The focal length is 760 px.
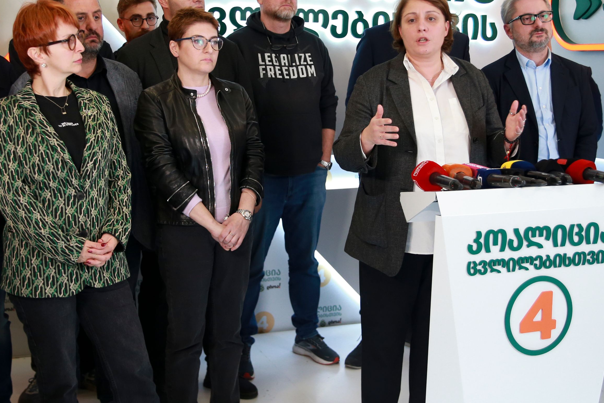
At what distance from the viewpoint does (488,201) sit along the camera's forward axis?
2.17 metres

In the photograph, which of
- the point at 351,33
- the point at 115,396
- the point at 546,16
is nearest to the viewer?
the point at 115,396

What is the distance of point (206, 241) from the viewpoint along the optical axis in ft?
9.59

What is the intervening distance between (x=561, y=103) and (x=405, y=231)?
127 cm

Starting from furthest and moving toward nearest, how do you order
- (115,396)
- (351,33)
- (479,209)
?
(351,33) → (115,396) → (479,209)

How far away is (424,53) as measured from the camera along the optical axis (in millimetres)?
2776

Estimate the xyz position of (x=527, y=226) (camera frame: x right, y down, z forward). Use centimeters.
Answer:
(66, 8, 220)

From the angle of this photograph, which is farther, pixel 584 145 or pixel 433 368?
pixel 584 145

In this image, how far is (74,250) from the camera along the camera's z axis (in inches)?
99.3

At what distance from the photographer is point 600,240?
7.48 ft

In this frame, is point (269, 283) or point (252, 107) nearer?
point (252, 107)

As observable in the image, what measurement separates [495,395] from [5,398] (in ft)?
7.23

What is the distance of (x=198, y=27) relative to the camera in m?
2.83

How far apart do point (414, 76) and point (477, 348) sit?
1093 mm

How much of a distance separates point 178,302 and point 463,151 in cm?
122

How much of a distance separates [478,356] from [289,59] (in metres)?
2.16

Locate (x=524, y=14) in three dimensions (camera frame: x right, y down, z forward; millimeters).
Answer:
(1025, -861, 3434)

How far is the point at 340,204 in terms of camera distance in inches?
188

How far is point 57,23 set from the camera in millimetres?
2555

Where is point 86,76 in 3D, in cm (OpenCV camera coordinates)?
(-84, -49, 303)

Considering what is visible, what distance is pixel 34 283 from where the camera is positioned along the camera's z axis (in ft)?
8.26

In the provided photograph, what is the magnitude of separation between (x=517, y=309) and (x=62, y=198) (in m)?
1.49

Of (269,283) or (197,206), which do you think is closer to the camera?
(197,206)
